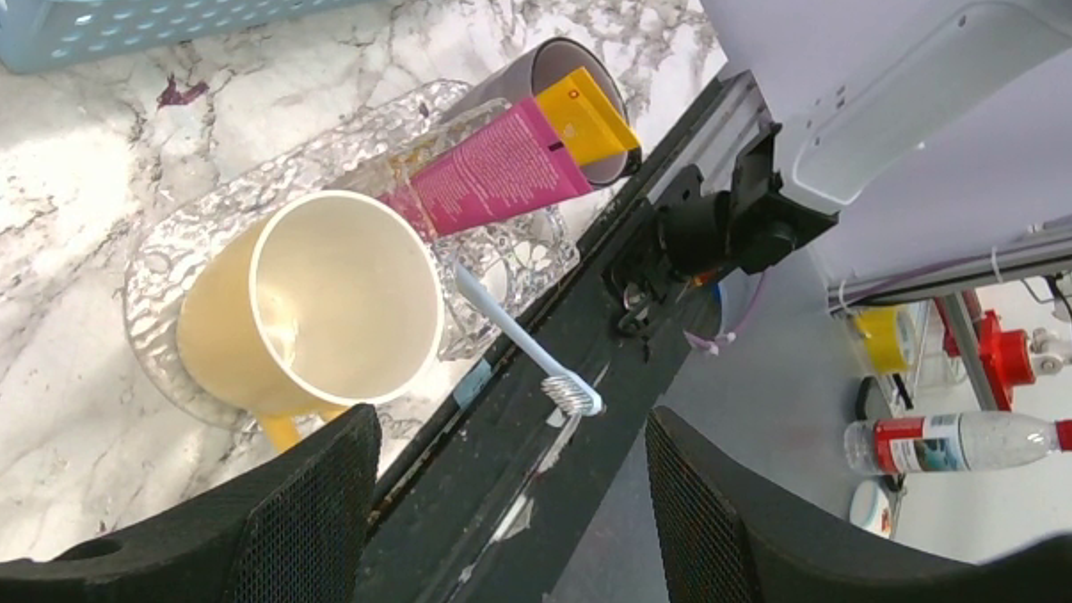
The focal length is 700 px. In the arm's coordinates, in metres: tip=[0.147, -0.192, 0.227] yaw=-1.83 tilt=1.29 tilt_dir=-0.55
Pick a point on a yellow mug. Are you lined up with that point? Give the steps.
Yellow mug: at (317, 315)
Going straight down, the gripper lands at: (168, 482)
Offset right in the picture ≈ 0.046 m
Offset up in the picture ≈ 0.079 m
Picture right, in the arm's axes = (cos(yaw), sin(yaw)) = (cos(-1.83), sin(-1.83)) = (-0.256, -0.967)
Picture up, in the arm's axes = (-sin(yaw), cos(yaw)) = (0.967, -0.256)
Move = offset right * picture right + offset up * picture up = 0.046 * (-0.256, -0.967) + 0.079 * (0.967, -0.256) = (0.065, -0.065) m
New position = tip + move = (0.147, -0.192) + (0.065, -0.065) = (0.212, -0.257) m
Length of the move = sqrt(0.065^2 + (-0.065)^2) = 0.092 m
Lined up (within 0.02 m)? 0.092 >= 0.02, so no
